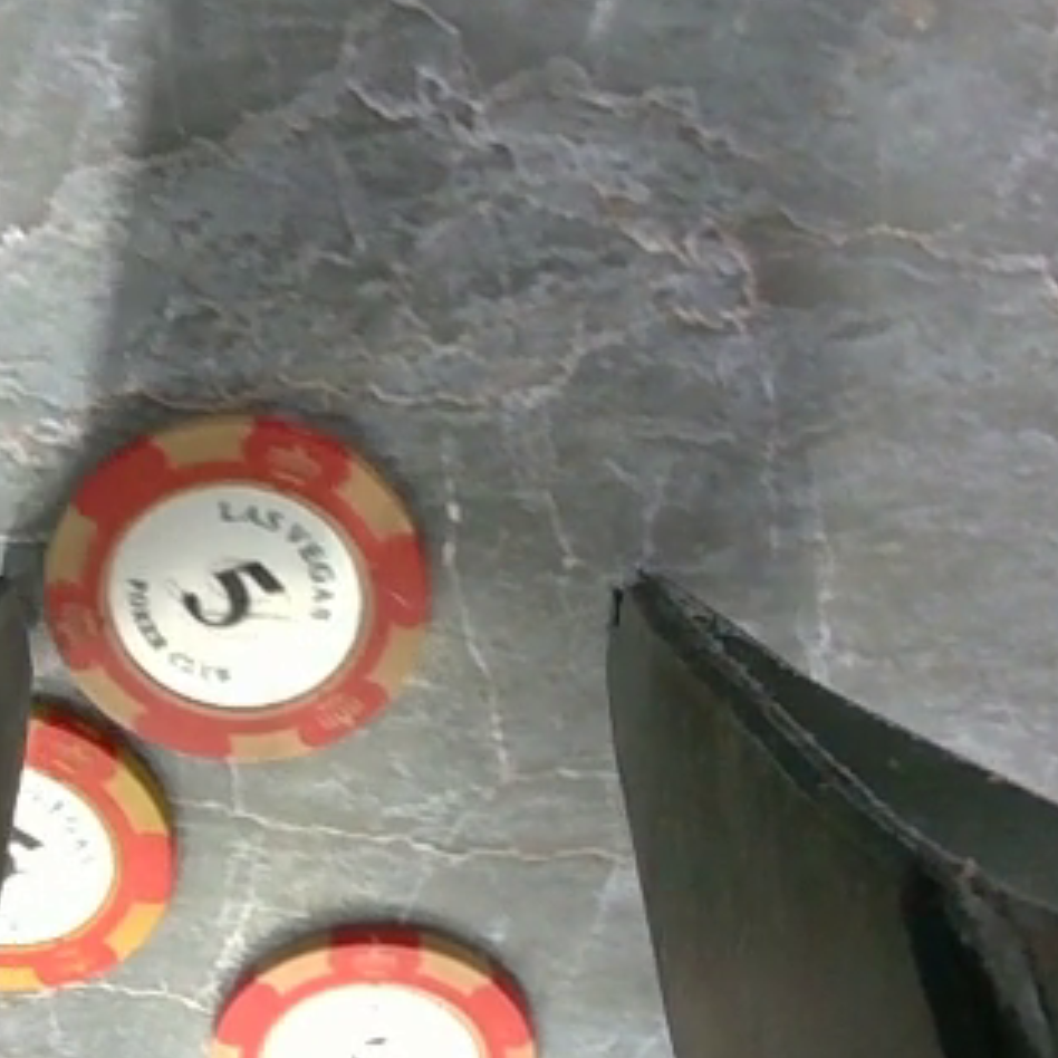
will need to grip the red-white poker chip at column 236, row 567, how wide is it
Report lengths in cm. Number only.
4.0
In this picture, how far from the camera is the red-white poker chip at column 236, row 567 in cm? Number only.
14.9
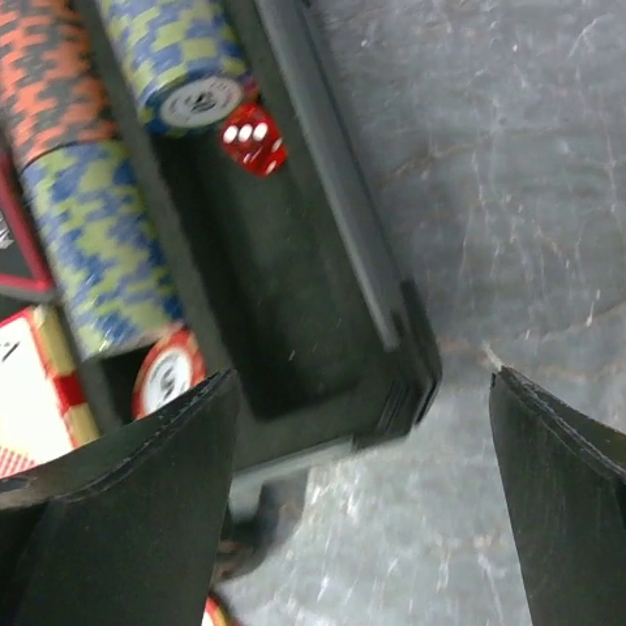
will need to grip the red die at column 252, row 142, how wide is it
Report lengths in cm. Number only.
2.3
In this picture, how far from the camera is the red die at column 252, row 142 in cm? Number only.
18.6
